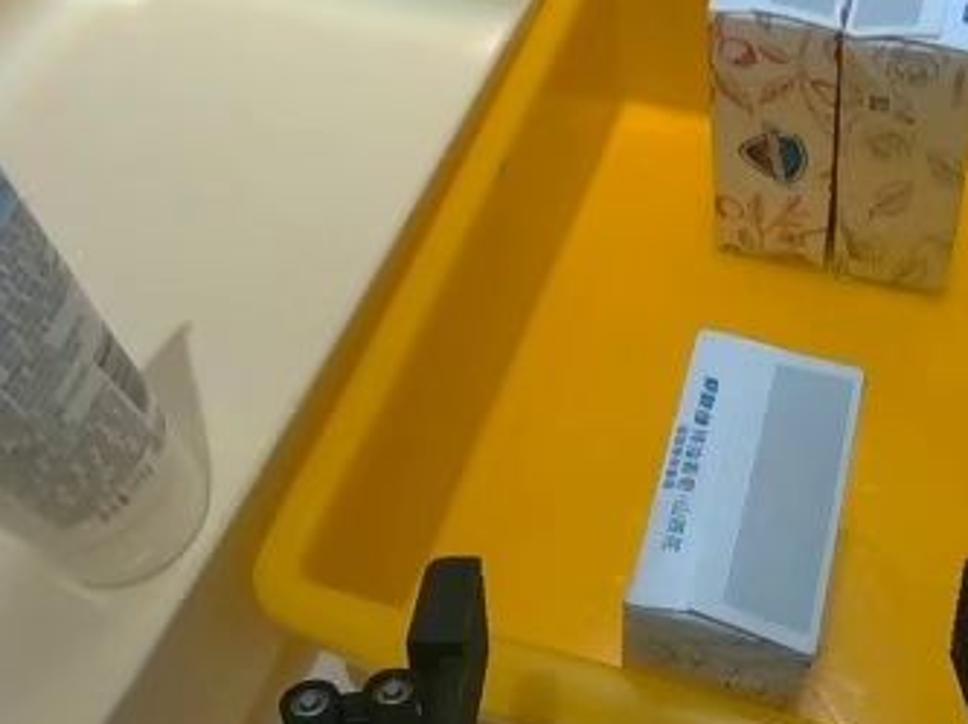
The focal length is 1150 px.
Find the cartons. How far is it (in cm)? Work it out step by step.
Pixel: (742, 481)
Endpoints: (707, 680), (794, 354)
Size in the image = √((794 - 707)² + (680 - 354)²) = 337 px
Real size ≈ 6.5 cm
Distance from the camera = focal length · real size / size in the image = 1150 · 6.5 / 337 = 22.2 cm
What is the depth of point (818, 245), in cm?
35.3
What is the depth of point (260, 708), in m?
0.29
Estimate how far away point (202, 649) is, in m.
0.25
